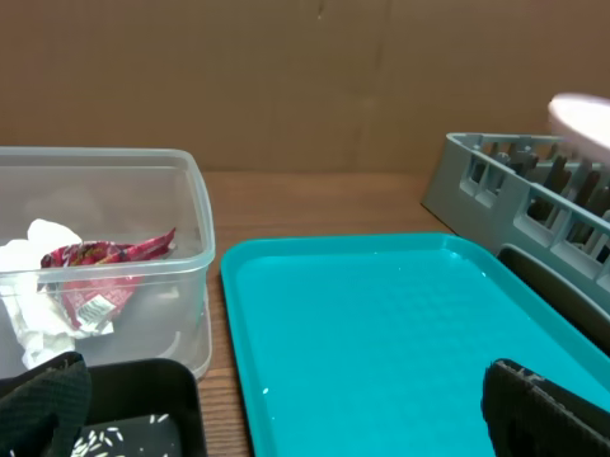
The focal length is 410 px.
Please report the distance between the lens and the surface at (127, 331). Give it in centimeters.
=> 25.3 cm
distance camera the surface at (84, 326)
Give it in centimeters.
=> 25.3 cm
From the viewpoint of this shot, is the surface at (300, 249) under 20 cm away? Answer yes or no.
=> no
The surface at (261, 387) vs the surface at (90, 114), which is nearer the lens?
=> the surface at (261, 387)
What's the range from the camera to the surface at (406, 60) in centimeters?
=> 60.3 cm
